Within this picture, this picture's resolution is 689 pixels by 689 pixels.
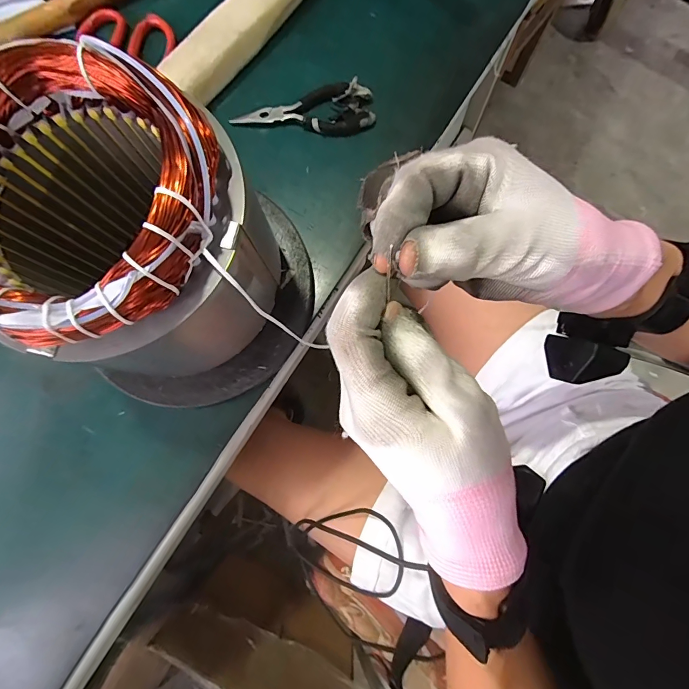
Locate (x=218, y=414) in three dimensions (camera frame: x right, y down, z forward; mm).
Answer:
(-105, 58, 328)

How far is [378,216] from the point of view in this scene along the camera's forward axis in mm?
165

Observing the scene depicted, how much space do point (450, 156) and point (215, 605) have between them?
3.212 ft

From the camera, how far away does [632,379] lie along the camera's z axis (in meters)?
0.463

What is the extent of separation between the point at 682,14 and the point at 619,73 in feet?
0.696

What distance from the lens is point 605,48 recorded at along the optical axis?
1199 millimetres

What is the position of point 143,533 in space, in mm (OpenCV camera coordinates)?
(-160, 151, 314)

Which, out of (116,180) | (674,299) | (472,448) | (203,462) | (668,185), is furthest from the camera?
(668,185)

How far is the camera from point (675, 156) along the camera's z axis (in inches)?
44.44

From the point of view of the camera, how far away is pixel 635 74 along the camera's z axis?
3.911ft

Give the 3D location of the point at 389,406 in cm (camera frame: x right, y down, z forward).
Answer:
(1.8, 2.5, 15.8)

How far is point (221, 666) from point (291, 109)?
2.427ft

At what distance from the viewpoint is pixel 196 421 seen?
1.073 ft

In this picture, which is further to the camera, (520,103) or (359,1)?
(520,103)

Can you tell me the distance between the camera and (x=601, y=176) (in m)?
1.131

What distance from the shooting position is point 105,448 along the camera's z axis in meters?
0.321

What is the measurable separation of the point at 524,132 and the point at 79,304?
1.341 meters

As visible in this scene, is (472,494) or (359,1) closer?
(472,494)

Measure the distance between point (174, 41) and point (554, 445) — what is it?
0.538 meters

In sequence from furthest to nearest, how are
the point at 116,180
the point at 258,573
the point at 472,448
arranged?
the point at 258,573
the point at 116,180
the point at 472,448

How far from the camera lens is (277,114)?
36.1 cm

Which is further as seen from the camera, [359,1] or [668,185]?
[668,185]

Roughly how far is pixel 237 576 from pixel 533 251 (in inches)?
39.05
